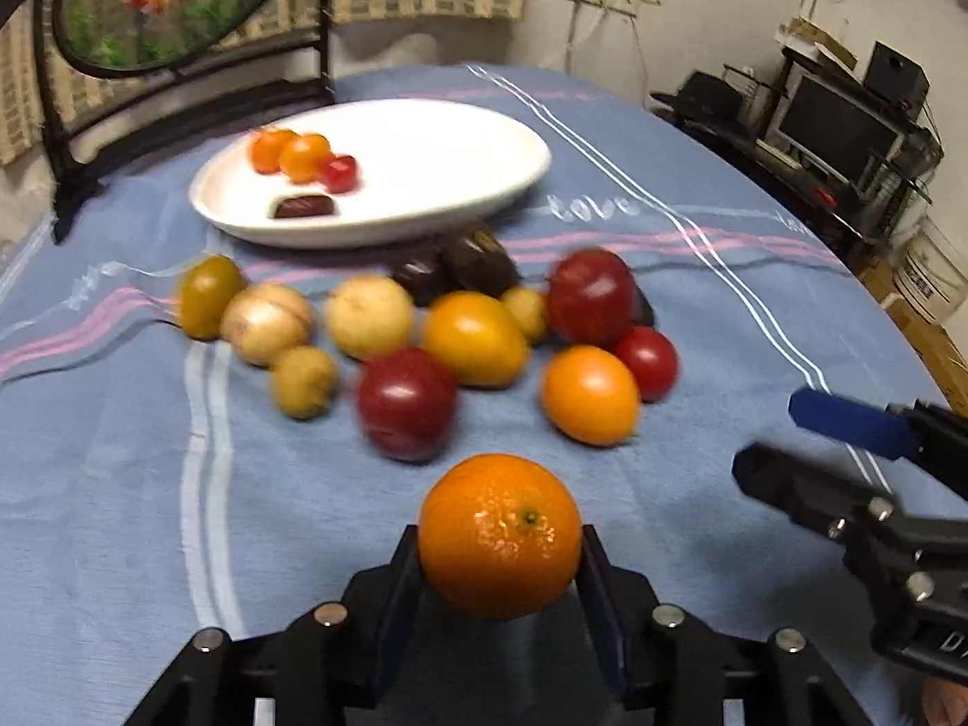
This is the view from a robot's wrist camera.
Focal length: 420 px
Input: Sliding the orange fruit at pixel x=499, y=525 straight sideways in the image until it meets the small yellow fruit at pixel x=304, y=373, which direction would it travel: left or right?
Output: left
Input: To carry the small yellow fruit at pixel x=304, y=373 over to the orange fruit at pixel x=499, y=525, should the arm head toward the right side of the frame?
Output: yes
